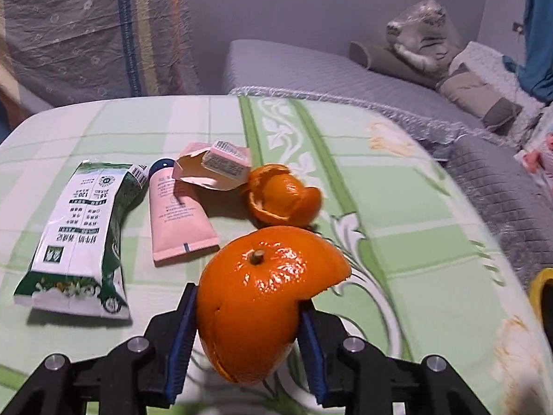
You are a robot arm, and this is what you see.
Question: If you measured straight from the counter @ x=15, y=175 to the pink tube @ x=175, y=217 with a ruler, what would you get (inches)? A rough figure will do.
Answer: 10

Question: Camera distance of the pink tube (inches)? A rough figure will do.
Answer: 9

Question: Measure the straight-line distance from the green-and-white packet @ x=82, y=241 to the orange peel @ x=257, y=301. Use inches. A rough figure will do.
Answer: 6

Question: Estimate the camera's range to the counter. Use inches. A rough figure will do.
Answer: 11

